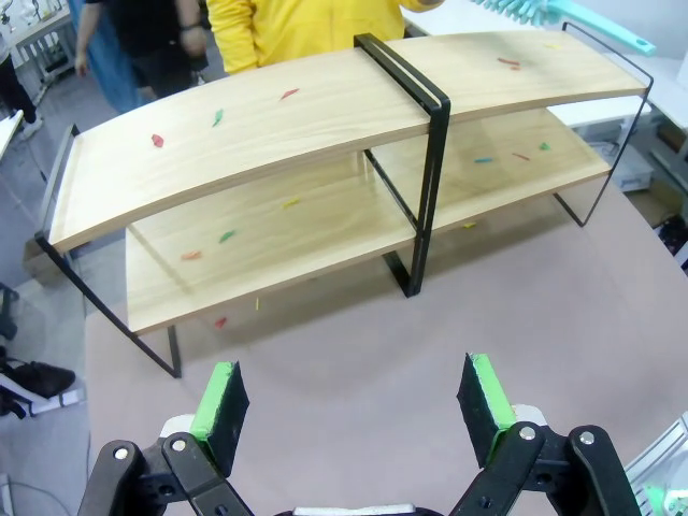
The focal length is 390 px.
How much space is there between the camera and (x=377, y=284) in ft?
2.146

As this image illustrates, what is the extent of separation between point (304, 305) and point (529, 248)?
42.6 cm

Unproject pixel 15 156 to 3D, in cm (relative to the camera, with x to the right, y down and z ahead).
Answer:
(-310.4, -101.6, 264.0)

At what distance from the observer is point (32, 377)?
1.296 metres

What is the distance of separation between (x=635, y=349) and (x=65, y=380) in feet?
6.743

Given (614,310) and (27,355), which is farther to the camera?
(27,355)

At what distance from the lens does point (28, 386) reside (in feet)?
4.243

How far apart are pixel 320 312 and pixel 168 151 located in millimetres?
362

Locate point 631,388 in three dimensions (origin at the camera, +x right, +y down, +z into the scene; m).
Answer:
(0.487, 0.211, 0.509)

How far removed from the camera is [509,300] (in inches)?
24.45

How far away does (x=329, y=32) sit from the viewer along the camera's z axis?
0.759 m

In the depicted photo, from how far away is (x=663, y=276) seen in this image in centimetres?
62.0

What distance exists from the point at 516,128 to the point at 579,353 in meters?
0.411

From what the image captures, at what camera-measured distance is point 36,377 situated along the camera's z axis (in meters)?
1.305

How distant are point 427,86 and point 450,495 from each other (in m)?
0.511

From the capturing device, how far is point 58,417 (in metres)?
1.377

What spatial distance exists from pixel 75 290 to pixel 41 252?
330 millimetres

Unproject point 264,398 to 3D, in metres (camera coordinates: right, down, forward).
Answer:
(-0.118, 0.201, 0.553)

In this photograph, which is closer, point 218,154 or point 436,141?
point 218,154

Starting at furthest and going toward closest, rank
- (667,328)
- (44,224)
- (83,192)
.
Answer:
(667,328)
(83,192)
(44,224)

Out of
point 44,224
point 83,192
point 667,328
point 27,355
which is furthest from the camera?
point 27,355

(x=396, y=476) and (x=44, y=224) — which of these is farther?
(x=396, y=476)

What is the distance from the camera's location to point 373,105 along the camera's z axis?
0.377 meters
